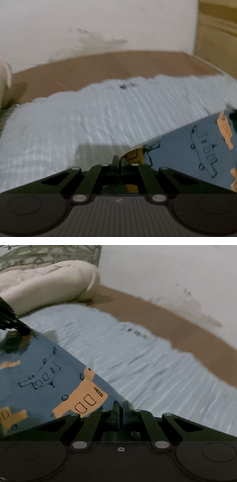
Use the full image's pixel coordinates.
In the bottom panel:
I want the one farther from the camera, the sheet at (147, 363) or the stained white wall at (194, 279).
The stained white wall

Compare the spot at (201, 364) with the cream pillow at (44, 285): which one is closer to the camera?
The spot at (201, 364)

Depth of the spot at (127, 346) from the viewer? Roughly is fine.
37 centimetres

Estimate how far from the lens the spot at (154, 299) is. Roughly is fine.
117 centimetres

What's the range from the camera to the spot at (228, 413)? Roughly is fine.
21 centimetres

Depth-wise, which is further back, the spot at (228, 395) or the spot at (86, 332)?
The spot at (86, 332)

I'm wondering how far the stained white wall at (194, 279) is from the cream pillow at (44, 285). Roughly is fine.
104 centimetres

